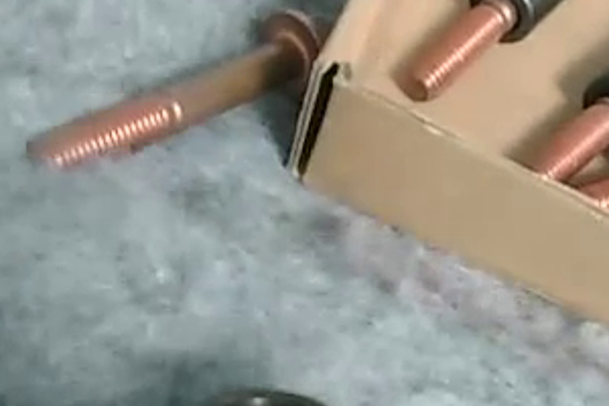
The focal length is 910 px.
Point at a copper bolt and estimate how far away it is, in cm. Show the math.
Location: (134, 124)
Edges: (55, 165), (316, 30)
Size in pixels = sqrt((316 - 55)^2 + (165 - 30)^2) = 294 px
Real size ≈ 6.6 cm
Depth = focal length * real size / size in pixels = 910 * 6.6 / 294 = 20.4 cm
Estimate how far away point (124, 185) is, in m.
0.193
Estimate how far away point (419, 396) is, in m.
0.185
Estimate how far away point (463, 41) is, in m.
0.215
